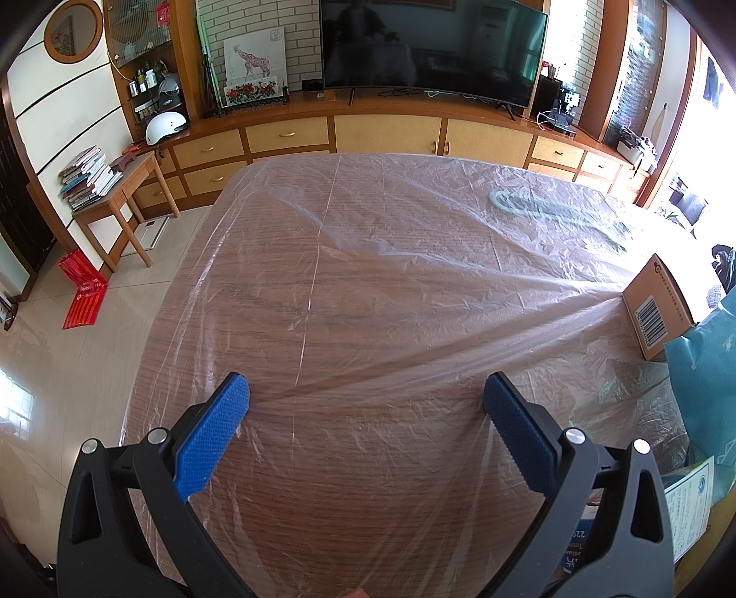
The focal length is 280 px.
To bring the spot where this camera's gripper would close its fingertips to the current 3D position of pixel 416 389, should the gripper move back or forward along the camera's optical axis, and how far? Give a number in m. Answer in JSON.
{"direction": "back", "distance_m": 0.023}

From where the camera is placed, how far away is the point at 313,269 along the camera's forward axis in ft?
0.472

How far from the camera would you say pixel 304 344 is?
0.392 feet

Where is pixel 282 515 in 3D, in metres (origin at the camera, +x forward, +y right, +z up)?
(0.078, -0.030, -0.078)

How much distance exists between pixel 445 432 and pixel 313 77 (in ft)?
6.373

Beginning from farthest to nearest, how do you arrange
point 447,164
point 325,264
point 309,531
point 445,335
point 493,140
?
point 493,140 → point 447,164 → point 325,264 → point 445,335 → point 309,531

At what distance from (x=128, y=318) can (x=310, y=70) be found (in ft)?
5.741

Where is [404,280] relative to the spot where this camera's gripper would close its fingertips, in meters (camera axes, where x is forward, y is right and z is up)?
(0.009, 0.020, 0.045)

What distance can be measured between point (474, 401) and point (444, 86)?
67.66 inches

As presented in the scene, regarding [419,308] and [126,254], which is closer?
[419,308]

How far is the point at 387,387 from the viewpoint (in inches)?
4.26

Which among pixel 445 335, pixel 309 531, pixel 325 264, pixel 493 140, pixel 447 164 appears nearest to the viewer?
pixel 309 531

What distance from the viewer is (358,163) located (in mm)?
213

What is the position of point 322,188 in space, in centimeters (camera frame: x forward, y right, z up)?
(18.9, -3.0, 8.0)

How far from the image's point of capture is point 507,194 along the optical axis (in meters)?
0.193

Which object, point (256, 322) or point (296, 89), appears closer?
point (256, 322)

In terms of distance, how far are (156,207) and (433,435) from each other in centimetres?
202.7

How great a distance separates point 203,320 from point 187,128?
176.5 cm

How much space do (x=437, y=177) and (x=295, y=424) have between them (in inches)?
7.65

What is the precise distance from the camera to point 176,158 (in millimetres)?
1211

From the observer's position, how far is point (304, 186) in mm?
191

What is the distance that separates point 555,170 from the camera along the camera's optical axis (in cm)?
139.2

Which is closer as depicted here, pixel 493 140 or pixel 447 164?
pixel 447 164

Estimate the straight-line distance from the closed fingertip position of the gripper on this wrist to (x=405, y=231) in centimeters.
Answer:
8.5

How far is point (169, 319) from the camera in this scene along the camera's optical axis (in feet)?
0.413

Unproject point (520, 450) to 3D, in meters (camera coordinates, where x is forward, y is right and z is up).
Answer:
(0.069, 0.049, -0.047)

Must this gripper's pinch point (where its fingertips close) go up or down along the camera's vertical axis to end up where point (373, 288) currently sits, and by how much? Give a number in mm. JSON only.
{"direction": "up", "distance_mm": 41}
